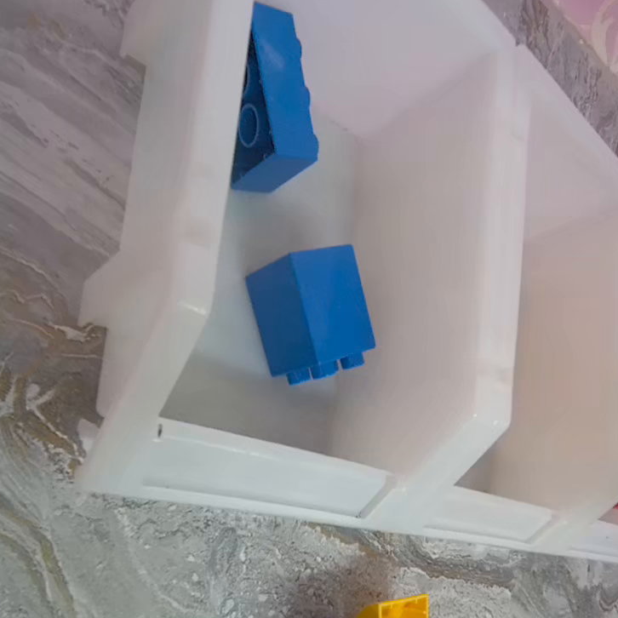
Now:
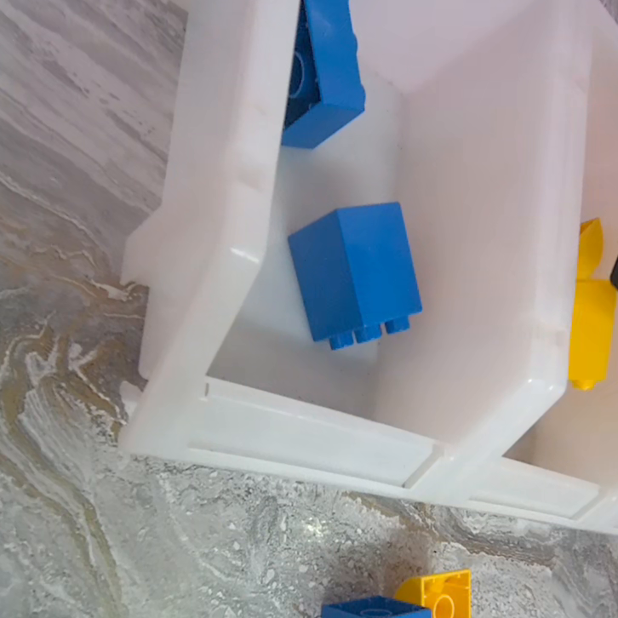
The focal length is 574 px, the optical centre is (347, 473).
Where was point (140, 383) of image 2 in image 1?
[98, 421]
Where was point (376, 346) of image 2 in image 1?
[333, 381]
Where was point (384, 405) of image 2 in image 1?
[341, 437]
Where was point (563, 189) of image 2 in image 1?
[505, 235]
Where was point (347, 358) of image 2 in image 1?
[305, 392]
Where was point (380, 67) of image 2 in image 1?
[335, 115]
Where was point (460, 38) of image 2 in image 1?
[409, 91]
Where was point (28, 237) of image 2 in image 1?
out of view
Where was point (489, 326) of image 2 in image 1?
[437, 363]
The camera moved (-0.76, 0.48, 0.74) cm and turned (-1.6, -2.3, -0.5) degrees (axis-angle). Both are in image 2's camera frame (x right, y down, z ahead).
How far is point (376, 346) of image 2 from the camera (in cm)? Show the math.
Same point in image 1: (333, 381)
Lens distortion: small, but non-square pixels can throw off triangulation
Depth by eye ≈ 24.6 cm
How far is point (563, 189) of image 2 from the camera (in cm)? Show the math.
Same point in image 1: (505, 235)
Lens distortion: small, but non-square pixels can throw off triangulation
Depth by eye ≈ 20.0 cm
